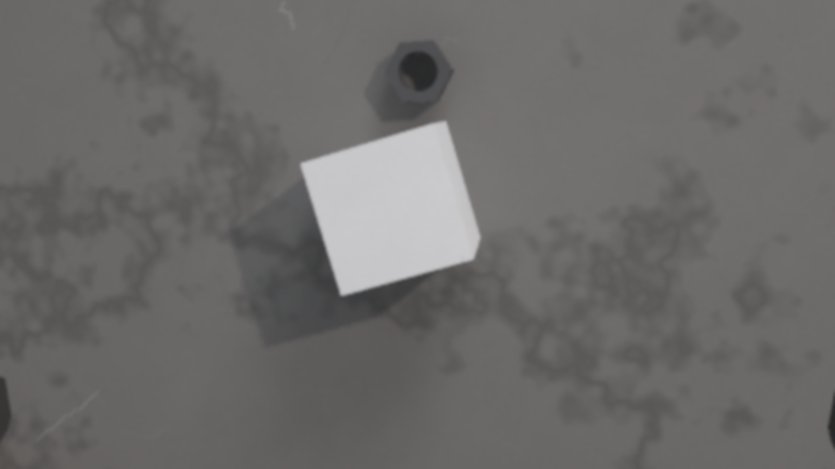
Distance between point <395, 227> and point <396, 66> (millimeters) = 38
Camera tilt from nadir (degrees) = 11
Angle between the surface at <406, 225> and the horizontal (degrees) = 0
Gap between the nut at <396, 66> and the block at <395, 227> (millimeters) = 5
